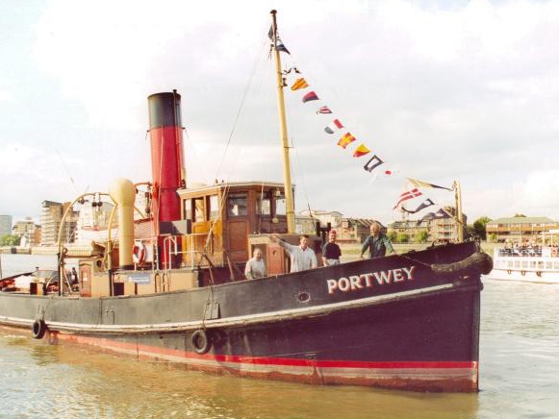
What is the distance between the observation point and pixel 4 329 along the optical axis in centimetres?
1628

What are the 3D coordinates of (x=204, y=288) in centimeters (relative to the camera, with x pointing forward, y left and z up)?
(1039, 148, -156)

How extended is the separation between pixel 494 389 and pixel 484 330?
801cm

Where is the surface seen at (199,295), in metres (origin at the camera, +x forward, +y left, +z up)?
(10.48, 1.59, -1.71)

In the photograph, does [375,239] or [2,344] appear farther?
[2,344]

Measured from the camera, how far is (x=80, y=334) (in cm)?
1318

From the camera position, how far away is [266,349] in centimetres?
994

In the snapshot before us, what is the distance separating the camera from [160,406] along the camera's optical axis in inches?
357

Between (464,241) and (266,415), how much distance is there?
4430mm

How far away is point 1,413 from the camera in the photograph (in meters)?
9.01

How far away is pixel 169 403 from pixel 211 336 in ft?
5.14

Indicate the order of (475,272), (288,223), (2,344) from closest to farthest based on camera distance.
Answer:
(475,272) → (288,223) → (2,344)

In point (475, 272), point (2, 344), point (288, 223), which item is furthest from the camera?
point (2, 344)

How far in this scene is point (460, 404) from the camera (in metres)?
8.93

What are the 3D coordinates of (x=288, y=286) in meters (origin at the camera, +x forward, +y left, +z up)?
(9.59, -0.15, -1.40)

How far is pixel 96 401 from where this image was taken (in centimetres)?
952

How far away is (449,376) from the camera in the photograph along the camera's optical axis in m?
9.31

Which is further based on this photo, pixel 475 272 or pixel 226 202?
pixel 226 202

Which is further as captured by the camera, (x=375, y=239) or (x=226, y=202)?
(x=226, y=202)

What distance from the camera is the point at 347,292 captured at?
30.3 feet

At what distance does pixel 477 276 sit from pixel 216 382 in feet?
16.9

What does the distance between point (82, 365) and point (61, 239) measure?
4.50 m

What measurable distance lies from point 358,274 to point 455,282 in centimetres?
161
